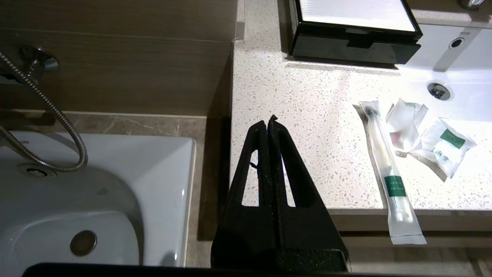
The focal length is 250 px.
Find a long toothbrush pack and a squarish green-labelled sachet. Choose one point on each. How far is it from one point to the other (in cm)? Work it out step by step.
Long toothbrush pack: pixel (387, 169), depth ≈ 34.3 cm
Squarish green-labelled sachet: pixel (444, 146), depth ≈ 36.0 cm
Gap across the image ≈ 9.7 cm
Depth gap = 36.0 - 34.3 = 1.7 cm
Distance = sqrt(gap across the image^2 + depth gap^2) = sqrt(9.7^2 + 1.7^2) = 9.8 cm
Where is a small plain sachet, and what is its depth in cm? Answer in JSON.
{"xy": [404, 122], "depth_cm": 38.1}
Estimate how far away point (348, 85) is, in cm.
43.3
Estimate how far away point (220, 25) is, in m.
0.41
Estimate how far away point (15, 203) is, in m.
0.52
